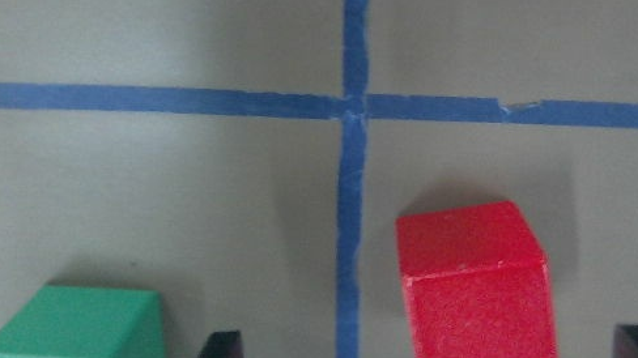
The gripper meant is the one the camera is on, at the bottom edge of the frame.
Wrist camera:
Operator: which direction should the robot hand go, and how much, to face the red block at column 472, row 263 straight on
Report lengths in cm. Tell me briefly.
Robot: Just 2.0 cm to the right and 0.5 cm up.
Operator: Looking down the gripper's axis, how far ahead of the tips is the red block at column 472, row 263 (cm)? Tell me briefly.
Robot: About 4.8 cm along the axis.
